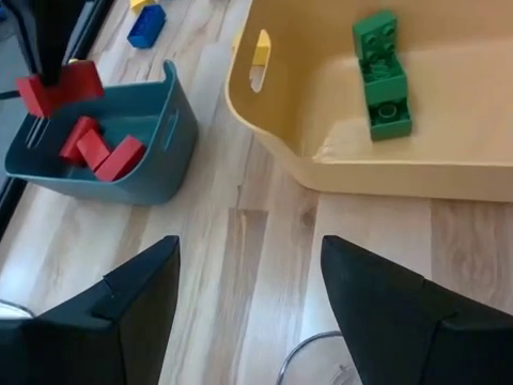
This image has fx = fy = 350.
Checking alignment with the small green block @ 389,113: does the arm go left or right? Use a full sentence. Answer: Measured against the claw, the small green block @ 389,113 lies right.
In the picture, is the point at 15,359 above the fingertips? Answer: No.
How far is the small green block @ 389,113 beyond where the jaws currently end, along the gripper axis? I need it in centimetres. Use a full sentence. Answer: Measured along the approach axis, the fingertips are short of the small green block @ 389,113 by 20.3 cm.
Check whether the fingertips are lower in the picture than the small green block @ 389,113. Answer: Yes.
